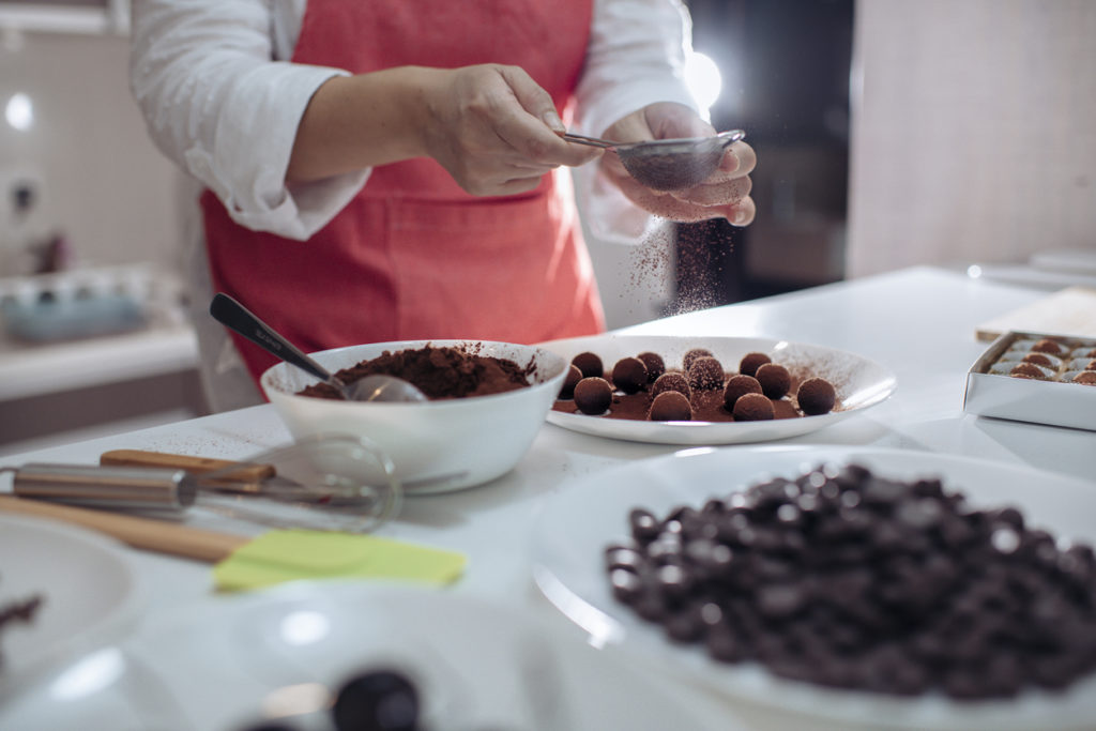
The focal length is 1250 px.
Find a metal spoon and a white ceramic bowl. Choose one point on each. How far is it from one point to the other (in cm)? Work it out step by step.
Metal spoon: pixel (306, 363), depth ≈ 76.5 cm
White ceramic bowl: pixel (430, 423), depth ≈ 68.2 cm
Difference across the image ≈ 9.0 cm
Depth difference = 76.5 - 68.2 = 8.3 cm
Distance = √(difference across the image² + depth difference²) = √(9.0² + 8.3²) = 12.2 cm
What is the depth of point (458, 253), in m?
1.134
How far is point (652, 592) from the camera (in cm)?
56.7
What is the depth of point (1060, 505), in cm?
66.1
